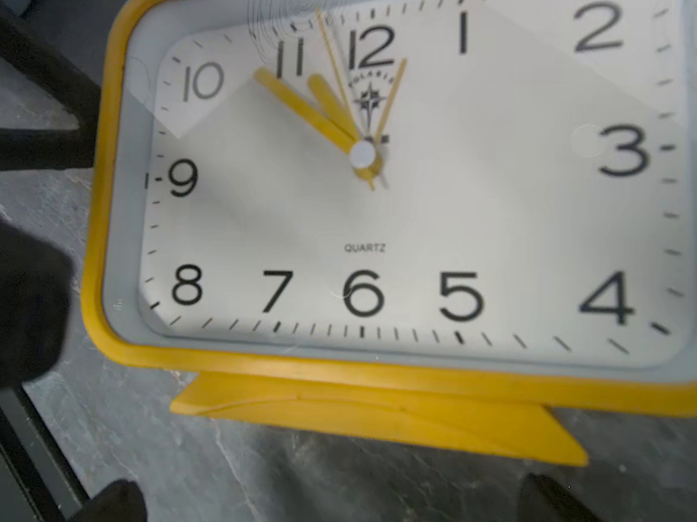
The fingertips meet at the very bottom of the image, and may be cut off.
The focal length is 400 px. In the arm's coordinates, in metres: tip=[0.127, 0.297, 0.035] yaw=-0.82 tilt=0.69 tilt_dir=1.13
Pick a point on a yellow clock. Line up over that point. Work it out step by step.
Yellow clock: pixel (440, 214)
Spot straight below the gripper: (358, 466)
Offset right in the image: about 0.028 m
Offset up in the image: about 0.062 m
Image right, in the arm's axes = (cos(yaw), sin(yaw)) = (cos(-0.82), sin(-0.82)) = (0.682, -0.731)
Image up, in the arm's axes = (-sin(yaw), cos(yaw)) = (0.731, 0.682)
Move = offset right * image right + offset up * image up = 0.028 * (0.682, -0.731) + 0.062 * (0.731, 0.682) = (0.064, 0.022) m
Goal = tip + move = (0.127, 0.297) + (0.064, 0.022) = (0.191, 0.319) m
Distance to move = sqrt(0.064^2 + 0.022^2) = 0.068 m
Lined up to begin with (within 0.02 m)? 0.068 >= 0.02, so no
